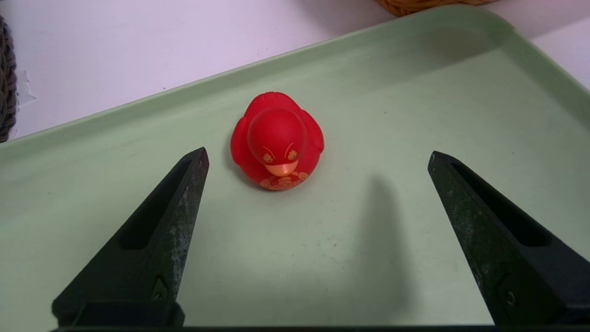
1. How much farther into the scene does point [418, 137] lie than the red rubber duck at [277, 143]? Round it.
4 centimetres.
2. Could you check if point [96, 20] is closer to the camera than 15 centimetres?
Options: No | Yes
No
3. distance from camera to the green tray at [409, 221]?
Options: 7 centimetres | 15 centimetres | 3 centimetres
15 centimetres
4. Who's farther from the camera here, point [474, 288] or point [434, 33]?
Options: point [434, 33] | point [474, 288]
point [434, 33]
5. I want to know how far point [322, 123] is from the camera.
Options: 28 centimetres | 18 centimetres
18 centimetres
6. How far is point [314, 307] from me, looking through this camera?
Options: 9 centimetres | 13 centimetres | 18 centimetres
13 centimetres
7. distance from camera to point [398, 142]?
Options: 17 centimetres | 6 centimetres | 28 centimetres | 10 centimetres
17 centimetres
